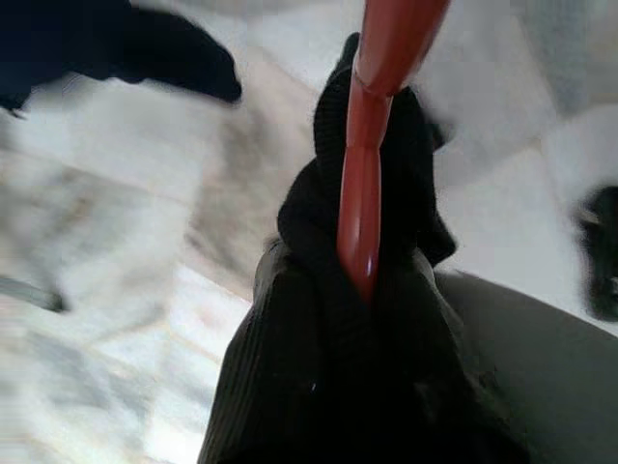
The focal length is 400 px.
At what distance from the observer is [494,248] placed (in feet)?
1.907

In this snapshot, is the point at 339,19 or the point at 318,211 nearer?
the point at 318,211

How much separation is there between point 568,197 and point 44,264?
95.1 cm

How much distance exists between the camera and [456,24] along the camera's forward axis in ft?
1.884

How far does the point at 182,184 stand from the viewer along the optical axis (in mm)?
672

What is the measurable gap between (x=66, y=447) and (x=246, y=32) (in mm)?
911

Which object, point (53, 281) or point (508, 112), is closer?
point (508, 112)

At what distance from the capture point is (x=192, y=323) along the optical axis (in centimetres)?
71.0

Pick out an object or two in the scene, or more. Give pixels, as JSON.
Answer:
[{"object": "glossy red hanger bar", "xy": [366, 184]}]

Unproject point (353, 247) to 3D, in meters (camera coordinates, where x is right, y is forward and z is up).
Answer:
(0.007, 0.066, -0.003)

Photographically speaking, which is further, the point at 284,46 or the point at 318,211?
the point at 284,46

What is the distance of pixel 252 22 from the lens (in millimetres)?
626

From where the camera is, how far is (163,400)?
75.6cm

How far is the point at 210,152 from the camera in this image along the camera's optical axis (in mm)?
657

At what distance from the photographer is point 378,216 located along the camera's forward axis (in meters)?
0.067

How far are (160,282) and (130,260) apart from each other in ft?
0.240

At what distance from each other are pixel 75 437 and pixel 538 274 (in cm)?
94.8

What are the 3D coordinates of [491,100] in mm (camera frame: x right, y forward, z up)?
(263, 572, 191)
